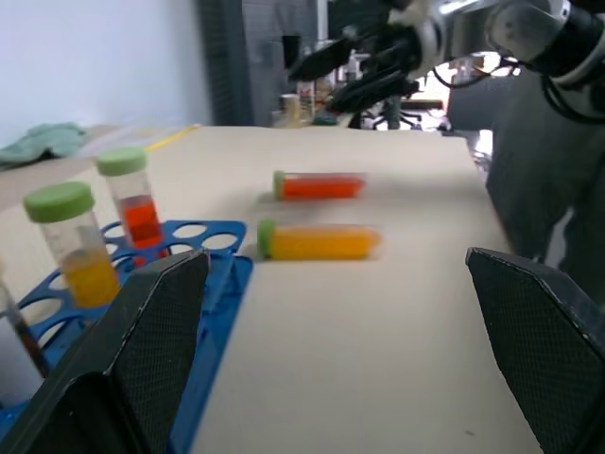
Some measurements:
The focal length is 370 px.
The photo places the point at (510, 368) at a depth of 80 mm.
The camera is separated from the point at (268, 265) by 340 mm.
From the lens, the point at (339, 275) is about 322 mm away.
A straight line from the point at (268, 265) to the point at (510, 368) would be 271 mm long.
